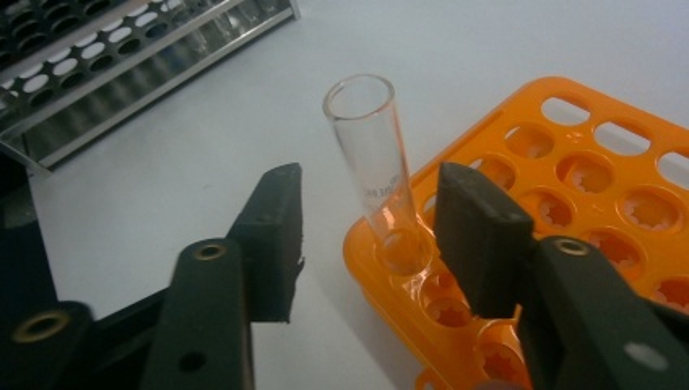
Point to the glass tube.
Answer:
(374, 158)

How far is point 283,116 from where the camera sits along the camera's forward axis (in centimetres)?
24.7

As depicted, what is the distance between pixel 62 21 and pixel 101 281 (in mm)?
177

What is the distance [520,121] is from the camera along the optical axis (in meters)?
0.143

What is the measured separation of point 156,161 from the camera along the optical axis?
249 mm

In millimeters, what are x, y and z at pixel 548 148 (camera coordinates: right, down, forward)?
(79, -18, 136)

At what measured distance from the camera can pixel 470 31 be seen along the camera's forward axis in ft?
0.836

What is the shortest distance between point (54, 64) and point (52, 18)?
35 millimetres

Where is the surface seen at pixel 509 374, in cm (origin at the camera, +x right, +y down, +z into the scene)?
(4.7, 5.1, 9.9)

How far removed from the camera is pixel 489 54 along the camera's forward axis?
0.238 meters

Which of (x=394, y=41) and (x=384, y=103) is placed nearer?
(x=384, y=103)

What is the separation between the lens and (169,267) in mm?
200

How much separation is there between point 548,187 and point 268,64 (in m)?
0.230

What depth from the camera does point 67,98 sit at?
24.4 centimetres

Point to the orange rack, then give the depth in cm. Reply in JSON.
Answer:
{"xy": [587, 186], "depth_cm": 12.6}

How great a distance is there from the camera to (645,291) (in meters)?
0.101

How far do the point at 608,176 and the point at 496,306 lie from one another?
82 mm

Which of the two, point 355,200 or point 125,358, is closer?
point 125,358
